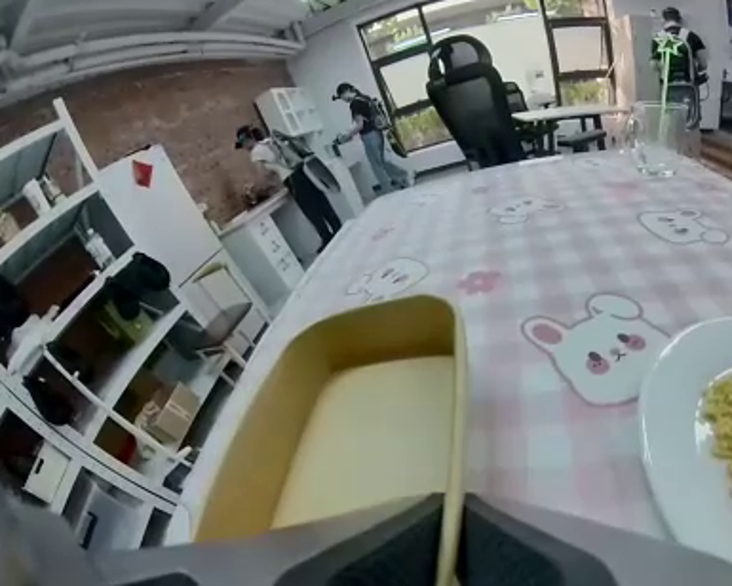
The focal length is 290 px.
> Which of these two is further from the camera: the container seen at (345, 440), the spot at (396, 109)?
That's the spot at (396, 109).
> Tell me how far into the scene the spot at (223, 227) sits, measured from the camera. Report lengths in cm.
About 282.9 centimetres from the camera.
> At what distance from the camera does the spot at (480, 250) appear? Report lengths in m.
Close to 0.278 metres.
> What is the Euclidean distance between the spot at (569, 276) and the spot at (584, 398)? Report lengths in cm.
I get 11.4 centimetres.
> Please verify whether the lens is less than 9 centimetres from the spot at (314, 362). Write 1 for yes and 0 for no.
0
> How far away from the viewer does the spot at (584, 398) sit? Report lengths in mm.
Somewhere near 109 millimetres.
